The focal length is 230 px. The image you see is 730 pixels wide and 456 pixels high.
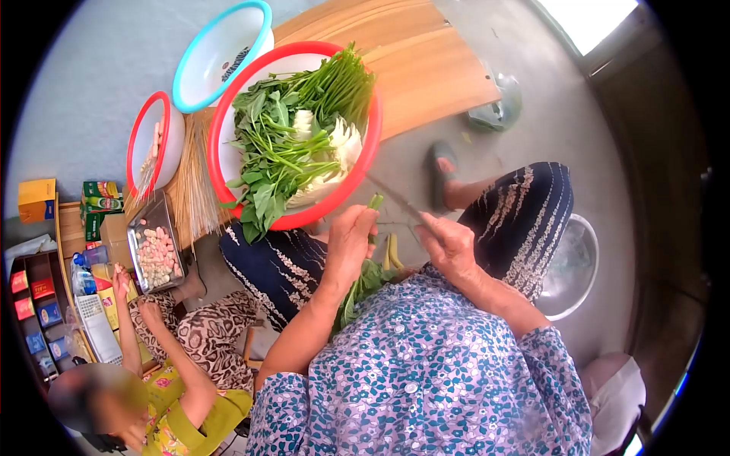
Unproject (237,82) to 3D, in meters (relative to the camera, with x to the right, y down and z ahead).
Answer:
(-0.268, -0.314, 0.385)

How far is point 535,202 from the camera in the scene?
0.293 metres

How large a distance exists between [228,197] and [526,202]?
56.3 centimetres

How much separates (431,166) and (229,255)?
0.600 meters

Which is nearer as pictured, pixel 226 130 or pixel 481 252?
pixel 481 252

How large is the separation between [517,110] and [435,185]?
1.161 ft

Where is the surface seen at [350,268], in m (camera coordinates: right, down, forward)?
(-0.012, 0.054, 0.301)

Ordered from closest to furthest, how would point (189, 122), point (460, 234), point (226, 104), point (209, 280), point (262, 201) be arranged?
point (460, 234)
point (262, 201)
point (226, 104)
point (189, 122)
point (209, 280)

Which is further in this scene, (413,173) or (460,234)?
(413,173)

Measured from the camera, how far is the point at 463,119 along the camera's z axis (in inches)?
26.93

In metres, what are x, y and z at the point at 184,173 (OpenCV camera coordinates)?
(-0.571, -0.173, 0.585)

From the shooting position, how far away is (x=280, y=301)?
39.5cm

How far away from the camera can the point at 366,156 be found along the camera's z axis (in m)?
0.350

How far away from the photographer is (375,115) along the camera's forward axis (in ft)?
1.106

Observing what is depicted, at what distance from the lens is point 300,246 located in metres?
0.487

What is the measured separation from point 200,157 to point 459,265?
2.400 ft

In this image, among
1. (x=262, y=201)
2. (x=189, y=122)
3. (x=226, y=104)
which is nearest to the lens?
(x=262, y=201)

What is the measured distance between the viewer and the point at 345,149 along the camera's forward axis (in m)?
0.360

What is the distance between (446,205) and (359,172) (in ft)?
1.350

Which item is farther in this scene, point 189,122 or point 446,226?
point 189,122

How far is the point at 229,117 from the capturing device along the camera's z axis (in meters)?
0.431

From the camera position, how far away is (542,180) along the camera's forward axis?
0.280m

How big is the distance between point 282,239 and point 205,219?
329mm
